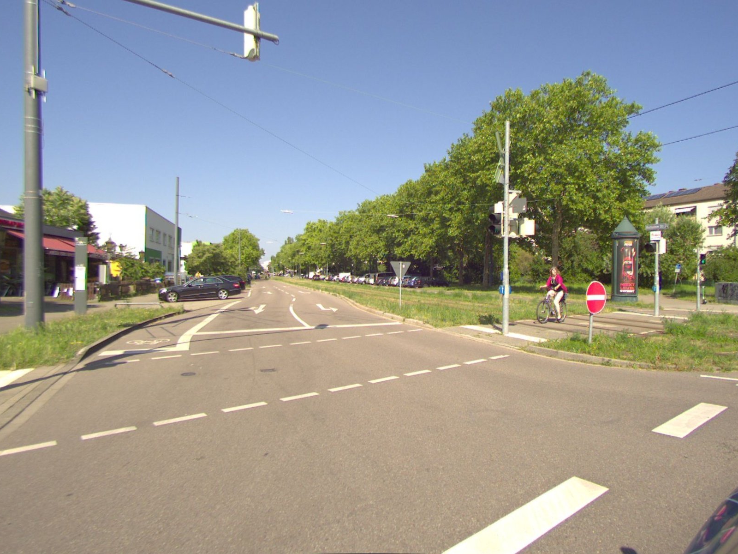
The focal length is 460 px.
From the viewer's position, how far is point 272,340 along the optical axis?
1020cm

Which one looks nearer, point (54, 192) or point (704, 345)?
point (704, 345)

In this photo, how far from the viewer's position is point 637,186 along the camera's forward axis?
3408 cm

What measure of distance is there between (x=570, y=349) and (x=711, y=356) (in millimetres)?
2462

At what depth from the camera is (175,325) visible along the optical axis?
13.7 meters

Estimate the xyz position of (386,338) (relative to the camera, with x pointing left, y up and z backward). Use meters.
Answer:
(-0.41, -1.35, -10.57)

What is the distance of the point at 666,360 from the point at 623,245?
2391 centimetres

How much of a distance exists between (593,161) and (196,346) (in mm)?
28936

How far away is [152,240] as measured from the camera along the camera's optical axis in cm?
6043

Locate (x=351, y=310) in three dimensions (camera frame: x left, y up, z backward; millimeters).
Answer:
(695, -1298, -18285)

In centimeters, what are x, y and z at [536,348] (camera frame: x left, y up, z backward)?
(-320, -131, -874)

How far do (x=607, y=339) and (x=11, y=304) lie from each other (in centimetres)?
2353

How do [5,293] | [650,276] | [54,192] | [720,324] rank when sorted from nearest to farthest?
[720,324], [5,293], [54,192], [650,276]

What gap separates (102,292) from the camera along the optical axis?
83.8 ft

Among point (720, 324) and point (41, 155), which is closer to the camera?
point (41, 155)

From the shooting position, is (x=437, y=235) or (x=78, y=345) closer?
(x=78, y=345)

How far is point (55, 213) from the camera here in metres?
31.2

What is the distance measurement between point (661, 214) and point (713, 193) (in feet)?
90.7

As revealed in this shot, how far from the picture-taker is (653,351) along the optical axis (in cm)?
793

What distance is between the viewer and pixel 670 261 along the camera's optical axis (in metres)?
47.3

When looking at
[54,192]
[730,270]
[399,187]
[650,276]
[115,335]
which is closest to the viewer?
[115,335]

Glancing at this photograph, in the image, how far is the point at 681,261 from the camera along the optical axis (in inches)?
1858

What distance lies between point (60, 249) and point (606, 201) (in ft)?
111
